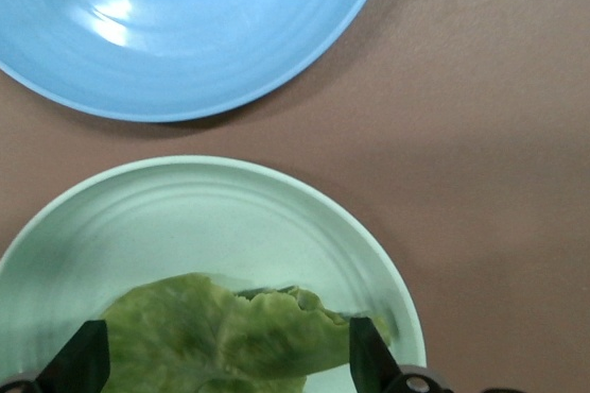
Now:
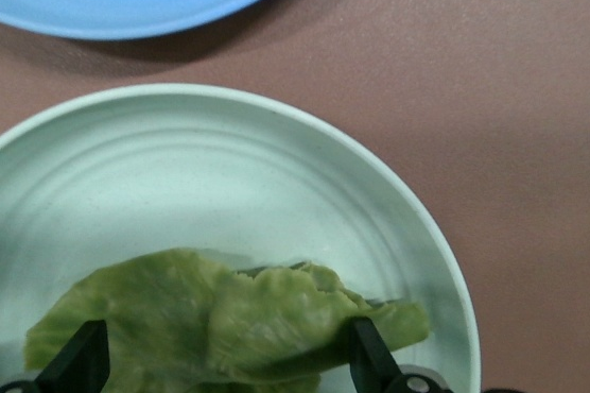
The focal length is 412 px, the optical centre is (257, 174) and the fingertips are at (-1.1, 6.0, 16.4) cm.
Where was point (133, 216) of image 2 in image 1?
[161, 247]
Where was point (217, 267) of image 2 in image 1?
[222, 291]
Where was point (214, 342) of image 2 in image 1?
[221, 348]
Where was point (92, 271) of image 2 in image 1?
[129, 289]
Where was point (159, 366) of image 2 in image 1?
[179, 365]
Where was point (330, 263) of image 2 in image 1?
[314, 287]
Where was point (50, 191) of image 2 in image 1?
[97, 227]
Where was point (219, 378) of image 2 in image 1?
[226, 376]
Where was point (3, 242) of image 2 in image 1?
[61, 264]
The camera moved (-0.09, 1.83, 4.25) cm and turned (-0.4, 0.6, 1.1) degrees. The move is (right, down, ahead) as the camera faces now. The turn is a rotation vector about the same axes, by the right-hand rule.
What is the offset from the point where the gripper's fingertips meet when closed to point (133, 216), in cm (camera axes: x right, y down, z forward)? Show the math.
Same point in image 1: (161, 247)
Lens distortion: small
Without the rotation = (161, 247) rotated by (0.4, -0.6, -1.1) degrees = (158, 246)
Shift in y = 246 - 216 = 30 px
Pixels from centre = 246 - 174 = 72 px
Depth = (focal length * move down - pixels from centre * move ahead) / shift = (412 * 1.83 - 72 * 4.25) / 30 = (753.96 - 306) / 30 = 447.96 / 30 = 14.9 cm
Right of the camera = (x - centre x) * depth / focal length = (133 - 257) * 14.9 / 412 = -4.5 cm
Down from the camera = (y - centre y) * depth / focal length = (216 - 174) * 14.9 / 412 = 1.5 cm
From the fingertips = (right, down, depth) - fingertips = (-4.5, 1.5, 14.9) - (-1.1, 6.0, 16.4) = (-3.4, -4.5, -1.5) cm
Is that point where the fingertips would close? no
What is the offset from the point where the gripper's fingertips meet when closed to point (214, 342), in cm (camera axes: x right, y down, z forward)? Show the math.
Same point in image 1: (221, 348)
Lens distortion: small
Without the rotation = (221, 348) rotated by (0.4, -0.6, -1.1) degrees = (220, 345)
Shift in x = 220 - 214 = 6 px, too small to triangulate
Depth: about 13.7 cm
Right of the camera = (x - centre x) * depth / focal length = (214 - 257) * 13.7 / 412 = -1.4 cm
Down from the camera = (y - centre y) * depth / focal length = (342 - 174) * 13.7 / 412 = 5.6 cm
From the fingertips = (right, down, depth) - fingertips = (-1.4, 5.6, 13.7) - (-1.1, 6.0, 16.4) = (-0.3, -0.4, -2.7) cm
Is that point where the fingertips would close? maybe
